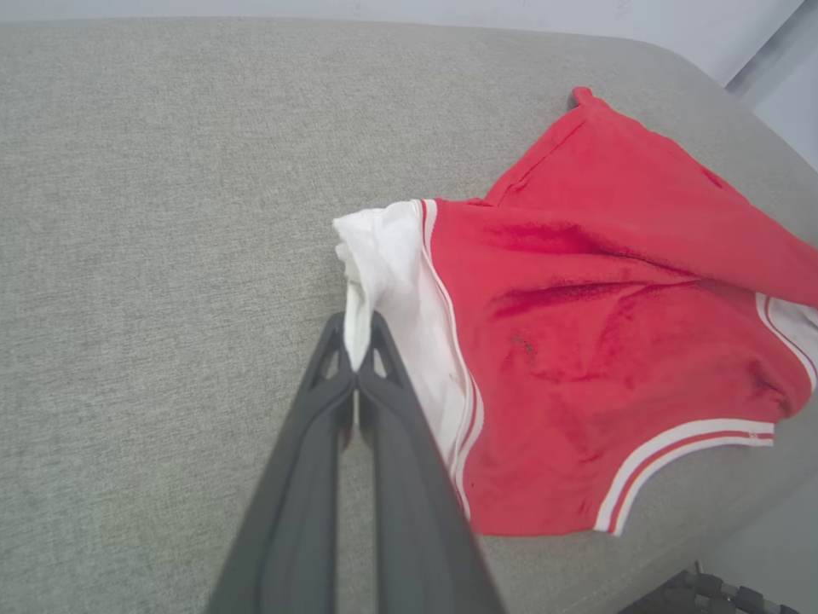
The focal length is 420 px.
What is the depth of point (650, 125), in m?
0.390
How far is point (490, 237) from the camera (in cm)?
25.5
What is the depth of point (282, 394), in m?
0.196
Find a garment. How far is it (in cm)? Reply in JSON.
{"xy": [618, 318], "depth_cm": 26.0}
